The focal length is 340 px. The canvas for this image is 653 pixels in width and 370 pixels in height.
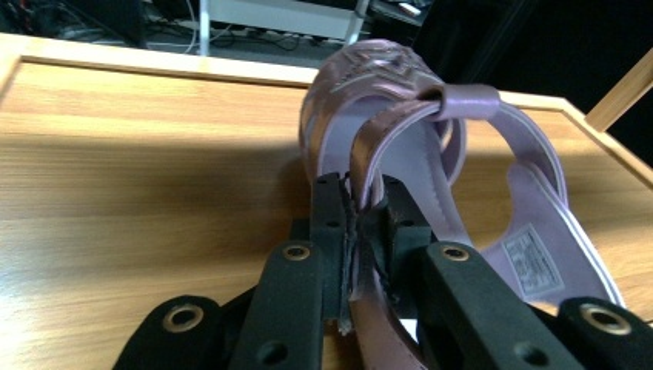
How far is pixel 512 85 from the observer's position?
1.21 meters

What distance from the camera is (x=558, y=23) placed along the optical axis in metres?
1.06

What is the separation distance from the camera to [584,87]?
986 mm

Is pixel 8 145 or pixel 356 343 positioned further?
pixel 8 145

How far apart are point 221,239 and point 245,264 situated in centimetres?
1.5

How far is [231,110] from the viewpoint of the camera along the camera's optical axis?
19.4 centimetres

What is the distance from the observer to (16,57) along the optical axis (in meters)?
0.17

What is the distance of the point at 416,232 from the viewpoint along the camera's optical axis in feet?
0.25

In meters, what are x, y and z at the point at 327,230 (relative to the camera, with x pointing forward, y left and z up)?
(0.078, 0.000, -0.011)

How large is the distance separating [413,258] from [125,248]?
10.4 cm

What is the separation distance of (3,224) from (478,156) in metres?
0.25

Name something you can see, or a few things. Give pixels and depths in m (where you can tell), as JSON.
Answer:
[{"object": "shelf board", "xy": [139, 178], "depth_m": 0.145}, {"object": "sandal", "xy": [532, 191]}]

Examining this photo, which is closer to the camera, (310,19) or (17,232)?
(17,232)

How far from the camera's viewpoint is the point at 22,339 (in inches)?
3.78

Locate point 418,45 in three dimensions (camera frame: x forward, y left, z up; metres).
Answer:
(1.375, -0.378, 0.577)

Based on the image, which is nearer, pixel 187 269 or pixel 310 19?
pixel 187 269

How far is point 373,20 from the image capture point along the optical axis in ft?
5.93

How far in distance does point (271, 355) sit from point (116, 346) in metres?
0.08
